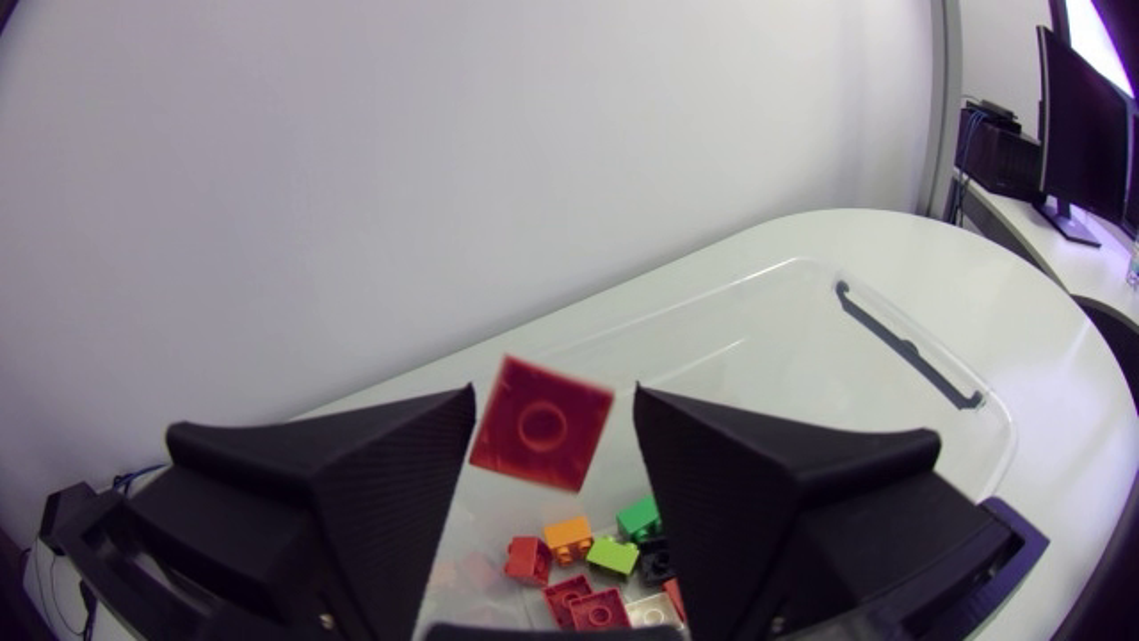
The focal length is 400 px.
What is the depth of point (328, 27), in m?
0.27
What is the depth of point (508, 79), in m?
0.37
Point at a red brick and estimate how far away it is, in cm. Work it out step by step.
Position in the image: (531, 430)
Edges: (486, 408), (594, 446)
Span in pixels = √((594 - 486)² + (446 - 408)²) = 114 px
Actual span ≈ 3.0 cm
Depth = focal length · actual span / span in pixels = 400 · 3.0 / 114 = 10.5 cm
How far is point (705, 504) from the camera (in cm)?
6.3
